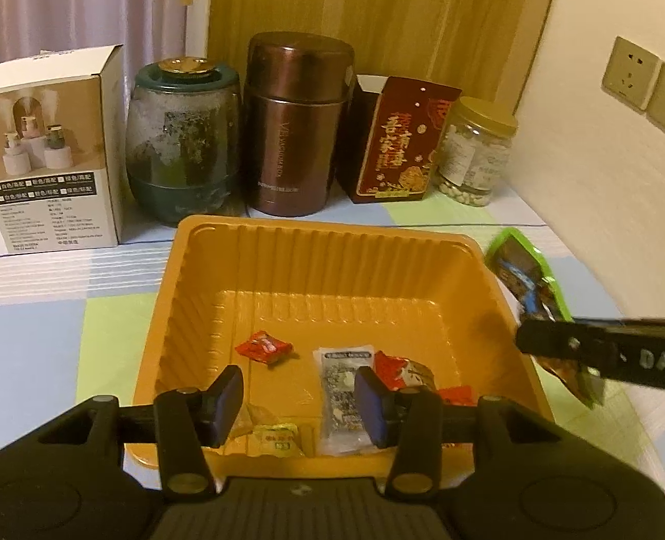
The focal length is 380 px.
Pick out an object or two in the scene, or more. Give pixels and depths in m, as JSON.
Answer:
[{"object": "table", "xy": [29, 326], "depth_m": 0.257}, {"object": "box", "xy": [49, 151], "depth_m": 0.254}, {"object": "tray", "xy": [188, 285], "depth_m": 0.276}, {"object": "nut jar", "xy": [475, 154], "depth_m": 0.491}, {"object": "carton", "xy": [401, 143], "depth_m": 0.439}, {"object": "canister", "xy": [296, 126], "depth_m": 0.373}]

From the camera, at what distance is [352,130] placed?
443mm

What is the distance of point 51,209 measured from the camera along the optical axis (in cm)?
29.1

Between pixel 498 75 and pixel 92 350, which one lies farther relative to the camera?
pixel 498 75

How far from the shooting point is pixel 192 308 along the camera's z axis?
10.92 inches

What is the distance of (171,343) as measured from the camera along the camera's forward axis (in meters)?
0.231

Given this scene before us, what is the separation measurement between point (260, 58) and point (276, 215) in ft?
0.588

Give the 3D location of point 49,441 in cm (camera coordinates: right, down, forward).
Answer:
(-6.2, 3.8, 6.2)

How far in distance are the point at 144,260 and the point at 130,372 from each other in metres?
0.129

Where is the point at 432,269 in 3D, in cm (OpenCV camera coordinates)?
(9.6, -0.1, 36.1)

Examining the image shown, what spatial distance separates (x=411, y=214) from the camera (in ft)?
1.618

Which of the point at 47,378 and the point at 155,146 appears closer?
the point at 47,378

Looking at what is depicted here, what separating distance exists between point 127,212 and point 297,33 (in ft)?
0.909

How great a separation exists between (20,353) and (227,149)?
27.6 centimetres

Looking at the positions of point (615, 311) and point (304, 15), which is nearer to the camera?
point (304, 15)

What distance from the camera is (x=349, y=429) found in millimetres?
245

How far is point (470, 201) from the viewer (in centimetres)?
54.0

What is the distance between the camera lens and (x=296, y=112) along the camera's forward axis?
36.2cm
